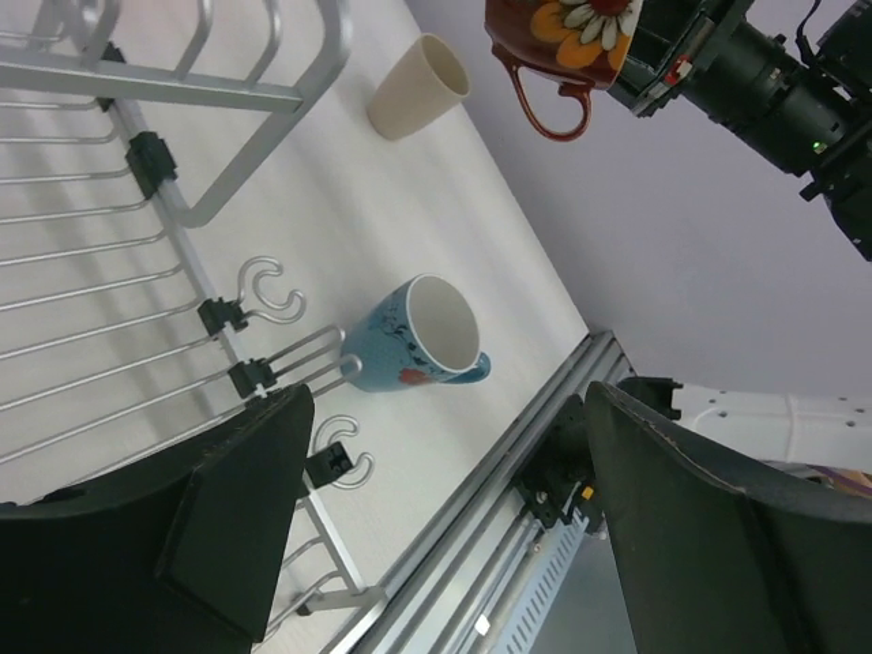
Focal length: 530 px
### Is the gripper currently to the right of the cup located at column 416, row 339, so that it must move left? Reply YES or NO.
YES

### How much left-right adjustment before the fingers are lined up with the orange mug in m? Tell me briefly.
For the orange mug: 0.071m to the right.

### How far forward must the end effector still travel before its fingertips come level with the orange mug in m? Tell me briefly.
0.235m or so.

